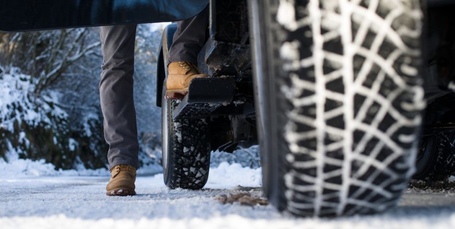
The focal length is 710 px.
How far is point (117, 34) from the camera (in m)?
2.693
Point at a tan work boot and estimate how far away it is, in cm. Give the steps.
Pixel: (181, 79)
Edge pixels: (166, 99), (191, 63)
Size in pixels = √((191 − 166)² + (99 − 63)²) = 44 px
Physical size ≈ 15.4 cm
Depth = focal length × physical size ÷ size in pixels = 710 × 15.4 ÷ 44 = 248.5 cm
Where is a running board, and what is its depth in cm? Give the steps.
Pixel: (206, 98)
Edge pixels: (172, 115), (234, 85)
Size in pixels = √((234 − 172)² + (115 − 85)²) = 69 px
Physical size ≈ 21.9 cm
Depth = focal length × physical size ÷ size in pixels = 710 × 21.9 ÷ 69 = 225.3 cm
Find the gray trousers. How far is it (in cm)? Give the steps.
Pixel: (124, 80)
Edge pixels: (110, 168), (205, 8)
Size in pixels = √((205 − 110)² + (168 − 8)²) = 186 px
Physical size ≈ 71.8 cm
Depth = focal length × physical size ÷ size in pixels = 710 × 71.8 ÷ 186 = 274.1 cm
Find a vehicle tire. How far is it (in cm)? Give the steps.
Pixel: (184, 149)
Edge pixels: (165, 82), (192, 189)
Size in pixels = √((192 − 165)² + (189 − 82)²) = 110 px
Physical size ≈ 46.7 cm
Depth = focal length × physical size ÷ size in pixels = 710 × 46.7 ÷ 110 = 301.4 cm
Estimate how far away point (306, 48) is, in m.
1.628
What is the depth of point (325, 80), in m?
1.624
